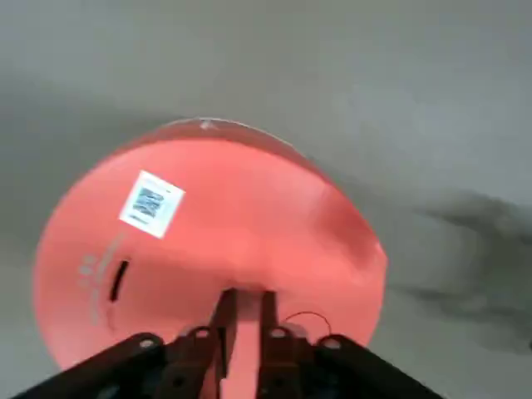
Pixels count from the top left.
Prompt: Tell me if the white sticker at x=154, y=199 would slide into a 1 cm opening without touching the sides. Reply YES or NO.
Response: NO.

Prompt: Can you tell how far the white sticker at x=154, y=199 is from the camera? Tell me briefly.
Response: The depth of the white sticker at x=154, y=199 is 14.4 cm.

